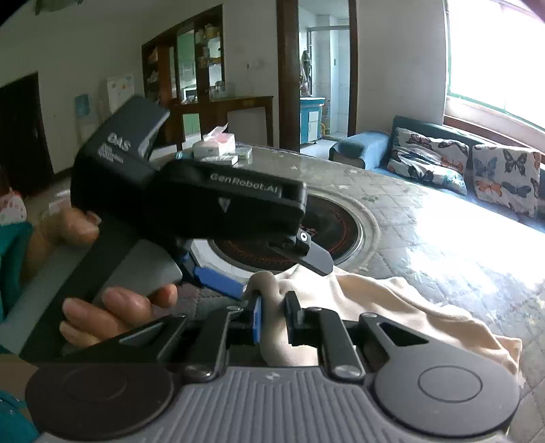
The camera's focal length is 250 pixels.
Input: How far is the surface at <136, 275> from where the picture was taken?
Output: I'd say 14.3 cm.
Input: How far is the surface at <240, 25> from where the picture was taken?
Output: I'd say 215.6 cm.
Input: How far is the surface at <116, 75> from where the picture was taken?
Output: I'd say 315.0 cm.
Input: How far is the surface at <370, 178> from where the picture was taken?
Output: I'd say 56.5 cm.
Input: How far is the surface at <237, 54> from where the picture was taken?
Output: I'd say 240.1 cm.
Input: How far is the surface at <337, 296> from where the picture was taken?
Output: I'd say 24.0 cm.
